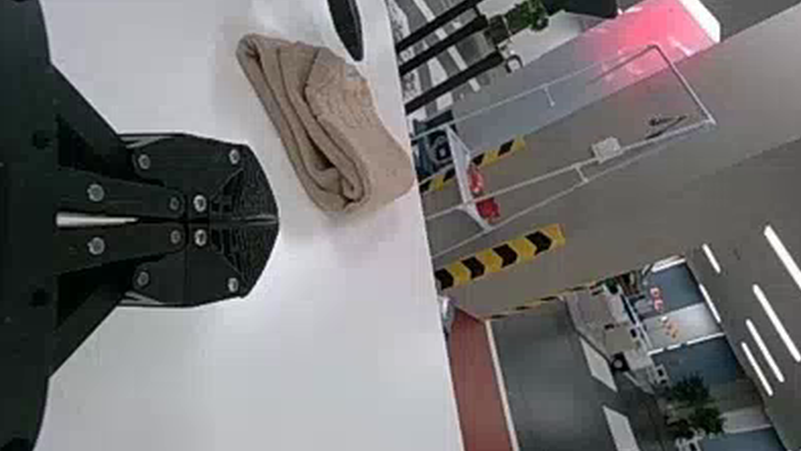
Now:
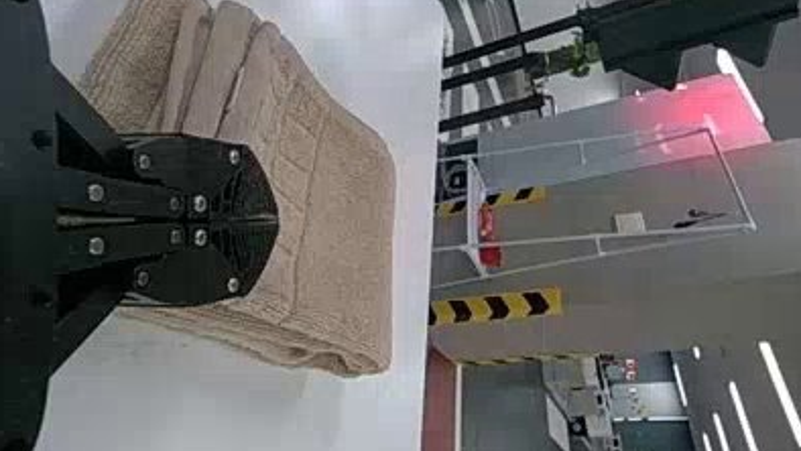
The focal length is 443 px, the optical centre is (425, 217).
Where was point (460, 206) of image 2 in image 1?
[450, 173]
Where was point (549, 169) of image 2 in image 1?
[524, 119]
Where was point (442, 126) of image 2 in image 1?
[413, 104]
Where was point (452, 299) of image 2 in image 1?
[463, 258]
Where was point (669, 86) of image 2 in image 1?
[611, 15]
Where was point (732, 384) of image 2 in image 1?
[756, 287]
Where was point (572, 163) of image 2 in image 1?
[542, 108]
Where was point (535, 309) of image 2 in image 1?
[540, 247]
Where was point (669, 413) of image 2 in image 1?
[706, 333]
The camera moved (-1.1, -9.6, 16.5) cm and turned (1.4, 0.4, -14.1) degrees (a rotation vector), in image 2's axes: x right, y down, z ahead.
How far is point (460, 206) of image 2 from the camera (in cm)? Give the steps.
Same point in image 1: (450, 173)
Lens distortion: small
Without the rotation = (450, 173) rotated by (-1.4, -0.4, 14.1) degrees = (456, 191)
Shift in y = 191 - 206 = -15 px
Pixels from centre = 191 - 217 = -26 px
Depth = (focal length * move down - pixels from centre * move ahead) / shift = (443 * (-9.6) - (-26) * 16.5) / (-15) = (-4252.8 - (-429)) / (-15) = -3823.8 / (-15) = 254.9 cm
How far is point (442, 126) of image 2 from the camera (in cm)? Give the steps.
Same point in image 1: (413, 104)
Lens distortion: small
Without the rotation = (413, 104) rotated by (-1.4, -0.4, 14.1) degrees = (436, 115)
Shift in y = 115 - 126 = -11 px
Pixels from centre = 115 - 217 = -102 px
Depth = (focal length * move down - pixels from centre * move ahead) / shift = (443 * (-9.6) - (-102) * 16.5) / (-11) = (-4252.8 - (-1683)) / (-11) = -2569.8 / (-11) = 233.6 cm
